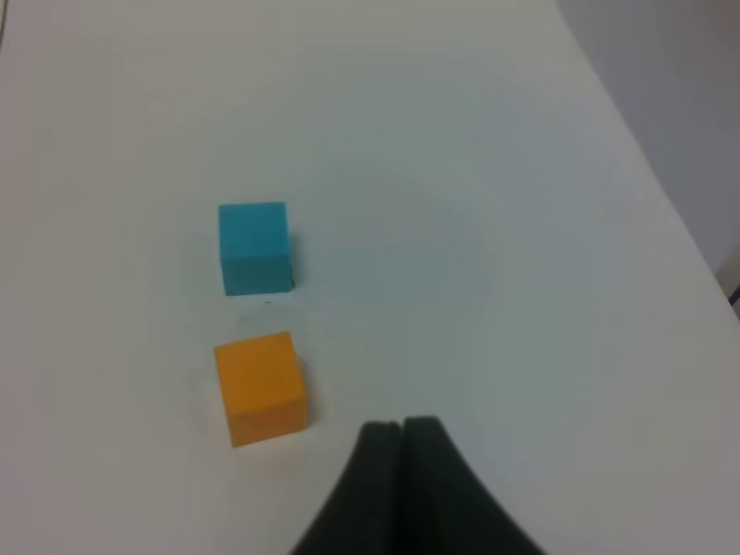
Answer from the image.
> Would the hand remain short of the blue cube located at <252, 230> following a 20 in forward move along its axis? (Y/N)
N
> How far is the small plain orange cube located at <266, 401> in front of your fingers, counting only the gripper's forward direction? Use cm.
20.2 cm
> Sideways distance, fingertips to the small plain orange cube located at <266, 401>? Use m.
Left by 0.049 m
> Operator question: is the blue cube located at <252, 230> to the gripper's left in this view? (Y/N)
Y
